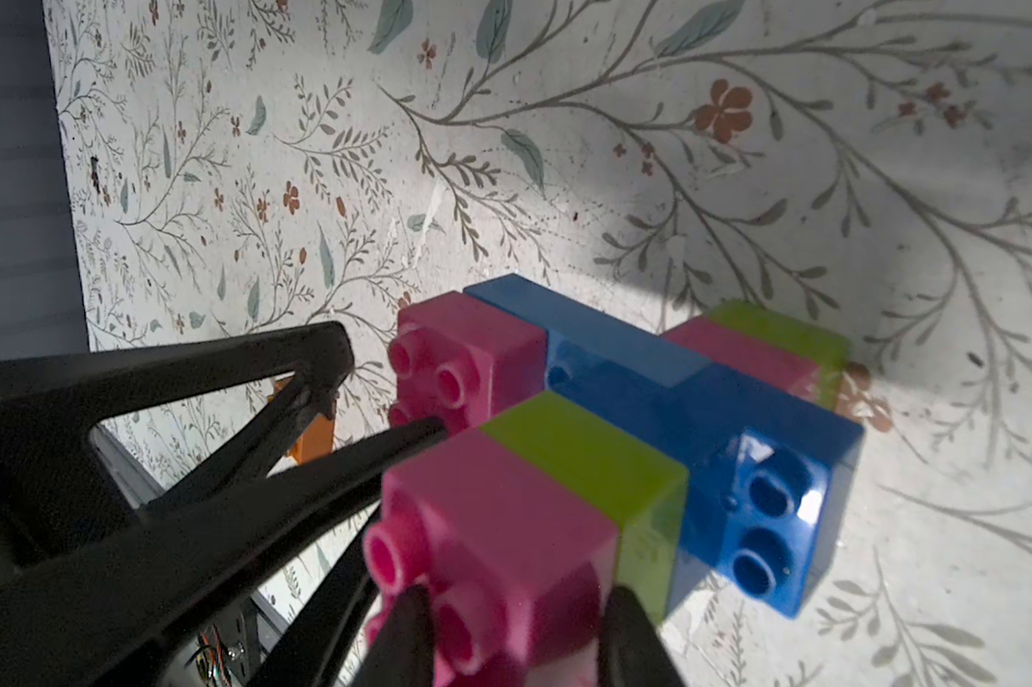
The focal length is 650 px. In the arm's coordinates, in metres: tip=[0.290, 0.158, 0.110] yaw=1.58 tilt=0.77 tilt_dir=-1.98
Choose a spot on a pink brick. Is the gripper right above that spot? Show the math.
Pink brick: pixel (508, 538)
Going straight down, the gripper lands at: (530, 621)
Offset right in the picture ≈ 0.000 m
Offset up in the picture ≈ 0.015 m
Picture right, in the arm's axes = (cos(yaw), sin(yaw)) = (cos(1.58), sin(1.58)) = (-0.009, 1.000)
Picture up, in the arm's axes = (-sin(yaw), cos(yaw)) = (-1.000, -0.009)
Move = offset right × picture right + offset up × picture up = 0.000 × (-0.009, 1.000) + 0.015 × (-1.000, -0.009) = (-0.015, 0.000) m
Target = tip + move = (0.290, 0.158) + (-0.015, 0.000) = (0.275, 0.158) m
Length of the move = √((-0.015)² + 0.000²) = 0.015 m
Lined up (within 0.02 m)? 0.015 < 0.02, so yes
